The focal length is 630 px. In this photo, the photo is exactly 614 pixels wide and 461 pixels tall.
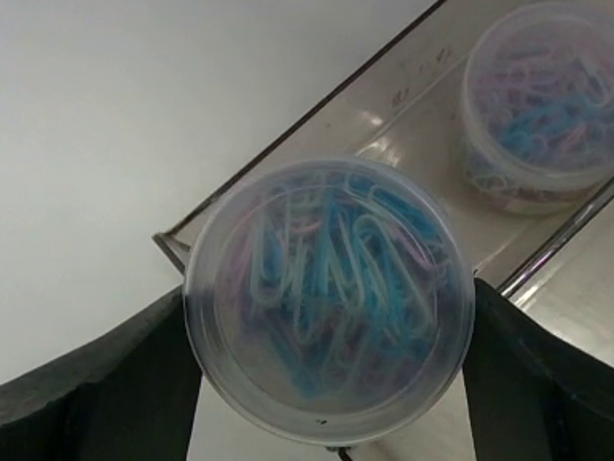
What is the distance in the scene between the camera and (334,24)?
0.865ft

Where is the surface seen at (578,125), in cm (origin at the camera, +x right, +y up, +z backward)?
(8.5, 3.3, -19.2)

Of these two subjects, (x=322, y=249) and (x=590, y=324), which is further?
(x=590, y=324)

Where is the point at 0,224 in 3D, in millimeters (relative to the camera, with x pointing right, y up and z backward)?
(-125, 3, -266)

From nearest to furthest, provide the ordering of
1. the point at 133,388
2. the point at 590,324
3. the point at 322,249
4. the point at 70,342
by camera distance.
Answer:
the point at 133,388, the point at 322,249, the point at 590,324, the point at 70,342

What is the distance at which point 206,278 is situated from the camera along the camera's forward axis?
0.132 m

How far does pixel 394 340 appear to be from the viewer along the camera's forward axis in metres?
0.126

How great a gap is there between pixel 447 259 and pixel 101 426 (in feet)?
0.237

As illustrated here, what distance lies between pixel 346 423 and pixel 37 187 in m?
0.192

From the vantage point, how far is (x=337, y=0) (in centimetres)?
26.6

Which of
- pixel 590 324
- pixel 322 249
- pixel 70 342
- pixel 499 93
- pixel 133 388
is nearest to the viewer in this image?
pixel 133 388

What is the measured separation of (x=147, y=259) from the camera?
9.99 inches

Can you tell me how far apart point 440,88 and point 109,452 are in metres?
0.198

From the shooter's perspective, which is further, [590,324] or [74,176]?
[74,176]

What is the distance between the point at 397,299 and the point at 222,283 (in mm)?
36

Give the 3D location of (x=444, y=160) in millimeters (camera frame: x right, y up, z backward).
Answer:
(54, 28, -244)

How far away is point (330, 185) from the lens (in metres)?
0.131

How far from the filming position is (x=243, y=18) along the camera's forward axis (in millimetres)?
270

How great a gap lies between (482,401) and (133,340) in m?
0.066

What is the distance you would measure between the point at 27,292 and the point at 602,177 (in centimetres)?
21.7

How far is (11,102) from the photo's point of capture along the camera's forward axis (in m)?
0.277

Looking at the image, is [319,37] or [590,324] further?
[319,37]

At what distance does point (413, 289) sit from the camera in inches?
4.97
